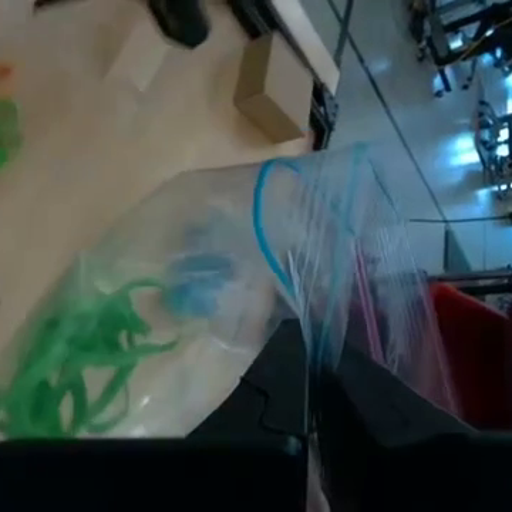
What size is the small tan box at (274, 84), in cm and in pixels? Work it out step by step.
Actual size ≈ 13.9 cm
Opposite edges: (268, 136), (280, 34)
Size in pixels = √((280 − 268)² + (136 − 34)²) = 103 px
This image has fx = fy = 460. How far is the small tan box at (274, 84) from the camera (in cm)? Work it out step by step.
Depth = focal length × actual size ÷ size in pixels = 460 × 13.9 ÷ 103 = 62.1 cm
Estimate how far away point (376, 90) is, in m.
3.364
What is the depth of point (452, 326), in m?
1.399
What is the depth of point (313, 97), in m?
0.789
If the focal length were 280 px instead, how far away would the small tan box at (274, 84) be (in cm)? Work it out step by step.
Depth = focal length × actual size ÷ size in pixels = 280 × 13.9 ÷ 103 = 37.8 cm
